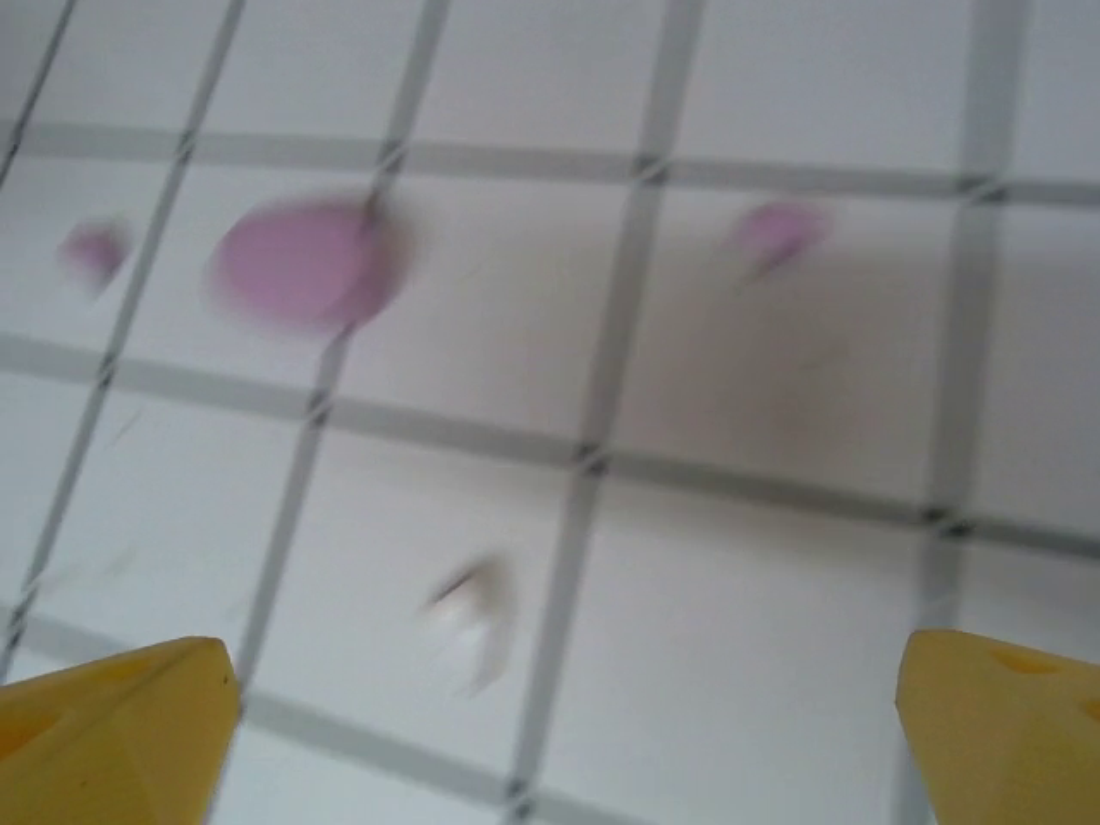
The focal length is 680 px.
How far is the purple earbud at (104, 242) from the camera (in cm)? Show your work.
Actual size ≈ 3.2 cm
Opposite edges: (72, 275), (125, 222)
Size in the image = √((125 − 72)² + (275 − 222)²) = 75 px
Depth = focal length × actual size / size in the image = 680 × 3.2 / 75 = 29.0 cm
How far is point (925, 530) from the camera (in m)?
0.183
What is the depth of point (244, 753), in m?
0.216
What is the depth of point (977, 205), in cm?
20.0
